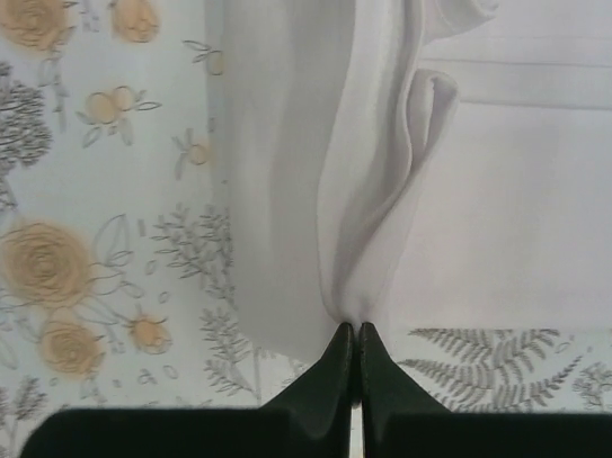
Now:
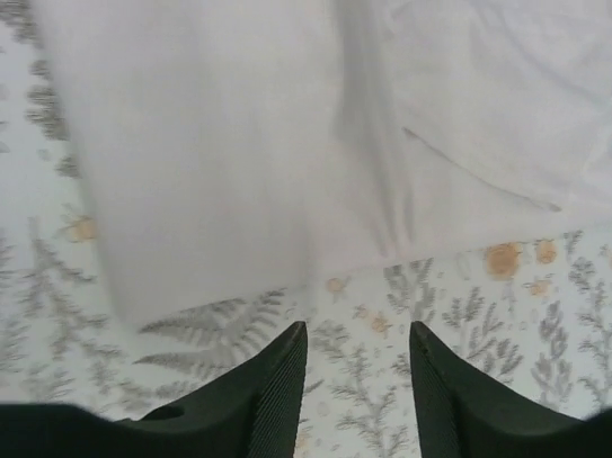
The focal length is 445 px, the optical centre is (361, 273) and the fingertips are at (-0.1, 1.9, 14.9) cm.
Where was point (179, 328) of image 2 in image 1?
[450, 337]
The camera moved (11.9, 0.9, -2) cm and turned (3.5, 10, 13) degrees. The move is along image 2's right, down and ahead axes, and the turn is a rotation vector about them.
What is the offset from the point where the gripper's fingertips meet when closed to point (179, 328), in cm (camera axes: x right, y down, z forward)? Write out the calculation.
Match in image 1: (450, 337)
Lens distortion: small
Corrected for the turn = (450, 337) rotated by (-3.5, -10, -13) degrees = (387, 350)
Disparity in x = 387 - 179 = 208 px
Pixels from centre = 387 - 361 = 26 px
Depth = (focal length * move right - pixels from centre * move ahead) / disparity = (445 * 11.9 - 26 * (-2)) / 208 = (5295.5 - (-52)) / 208 = 5347.5 / 208 = 25.7 cm
Right of the camera = (x - centre x) * depth / focal length = (179 - 361) * 25.7 / 445 = -10.5 cm
Down from the camera = (y - centre y) * depth / focal length = (328 - 273) * 25.7 / 445 = 3.2 cm
From the fingertips = (right, down, depth) - fingertips = (-10.5, 3.2, 25.7) - (-0.1, 1.9, 14.9) = (-10.4, 1.3, 10.8) cm
Between the fingers? no
